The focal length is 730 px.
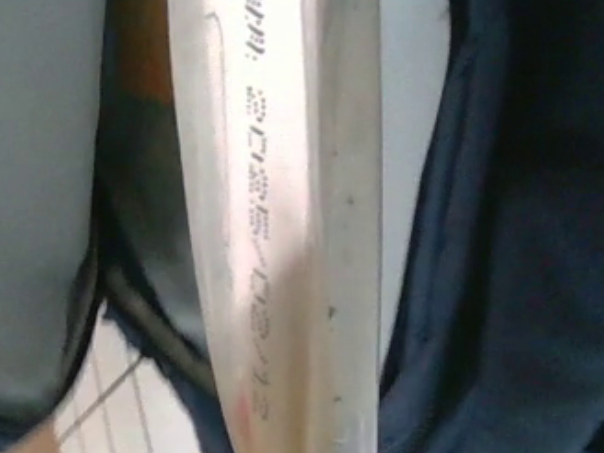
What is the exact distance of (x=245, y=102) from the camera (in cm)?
7.9

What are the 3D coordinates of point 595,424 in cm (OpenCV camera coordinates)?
(8.9, 6.0, 22.3)

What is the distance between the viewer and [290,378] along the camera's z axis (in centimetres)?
8.0

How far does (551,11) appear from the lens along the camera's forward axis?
224 millimetres

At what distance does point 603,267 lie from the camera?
0.689ft

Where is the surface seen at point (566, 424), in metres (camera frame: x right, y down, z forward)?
(0.079, 0.060, 0.221)

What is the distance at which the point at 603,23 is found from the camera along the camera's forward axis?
0.211 meters

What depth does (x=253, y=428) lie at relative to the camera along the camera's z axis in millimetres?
81

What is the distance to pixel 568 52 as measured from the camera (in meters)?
0.219

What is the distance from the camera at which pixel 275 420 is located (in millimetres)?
80

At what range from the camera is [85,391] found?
2.407ft

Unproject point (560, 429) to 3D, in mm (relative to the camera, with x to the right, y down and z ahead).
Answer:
(78, 62, 223)
